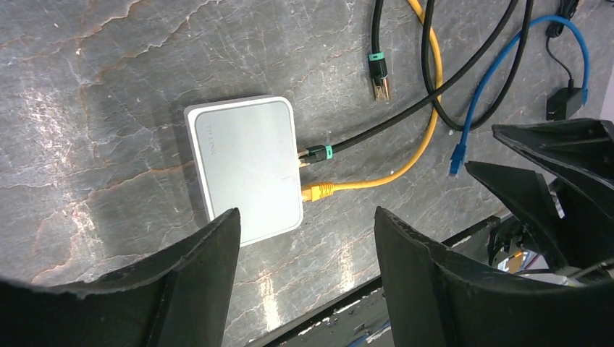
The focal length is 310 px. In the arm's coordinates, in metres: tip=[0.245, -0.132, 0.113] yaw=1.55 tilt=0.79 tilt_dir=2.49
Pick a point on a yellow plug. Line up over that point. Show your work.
Yellow plug: at (316, 191)
Going straight down, the gripper lands at: (247, 173)
Offset right in the image ≈ 0.060 m
Offset up in the image ≈ -0.024 m
Image right, in the arm's axes = (cos(yaw), sin(yaw)) = (cos(1.55), sin(1.55)) = (0.021, 1.000)
Image up, in the arm's axes = (-sin(yaw), cos(yaw)) = (-1.000, 0.021)
Move = offset right × image right + offset up × image up = 0.060 × (0.021, 1.000) + (-0.024) × (-1.000, 0.021) = (0.025, 0.059) m
Target = tip + move = (0.245, -0.132) + (0.025, 0.059) = (0.270, -0.073) m
Distance to move = √(0.025² + 0.059²) = 0.064 m
Lined up before the move (within 0.02 m)? 0.064 ≥ 0.02, so no
